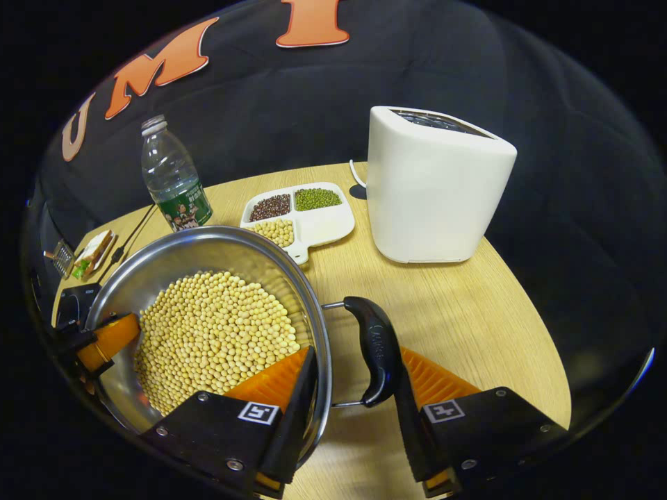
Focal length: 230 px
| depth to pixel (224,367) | 14.9 centimetres |
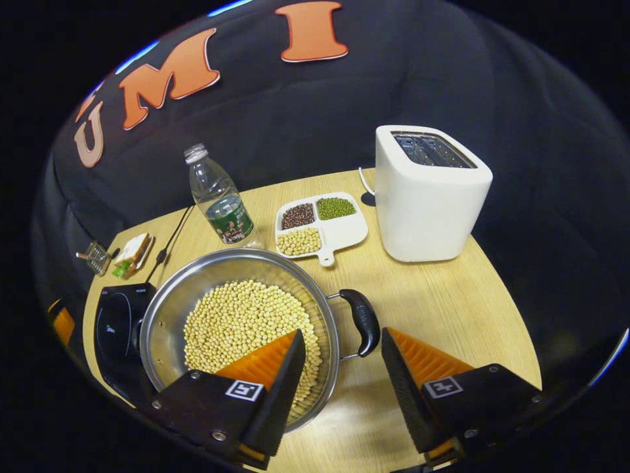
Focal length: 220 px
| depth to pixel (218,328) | 24.9 centimetres |
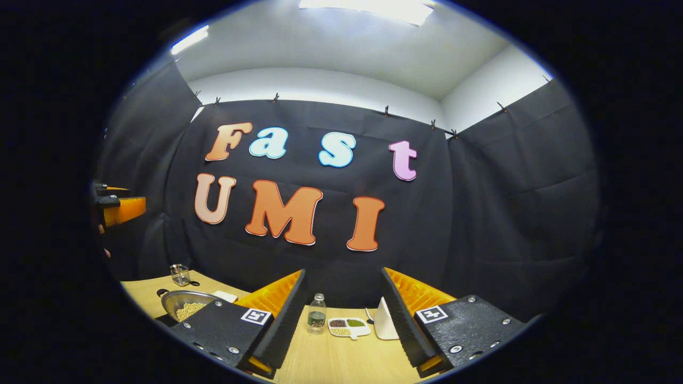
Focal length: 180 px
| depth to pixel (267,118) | 77.1 centimetres |
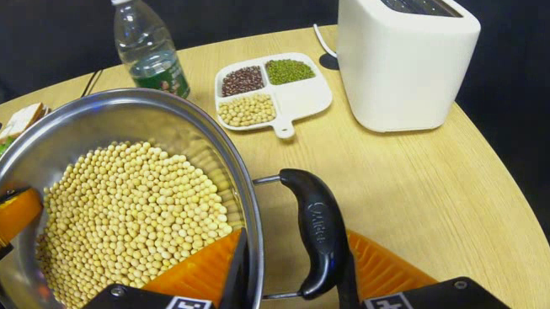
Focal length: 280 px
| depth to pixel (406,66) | 22.3 centimetres |
